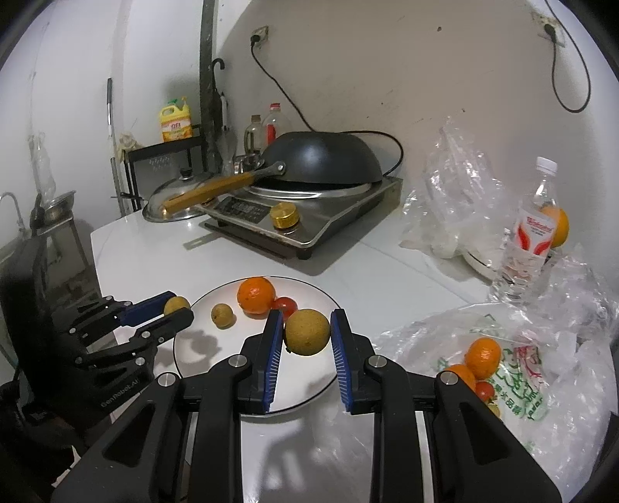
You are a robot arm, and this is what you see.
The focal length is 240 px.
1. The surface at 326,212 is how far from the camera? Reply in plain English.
It's roughly 35.9cm from the lens.
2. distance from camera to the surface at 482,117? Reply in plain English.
Roughly 38.6cm.
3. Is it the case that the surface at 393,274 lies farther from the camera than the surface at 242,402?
Yep.
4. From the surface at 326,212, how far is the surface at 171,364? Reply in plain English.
Straight line: 29.5cm.
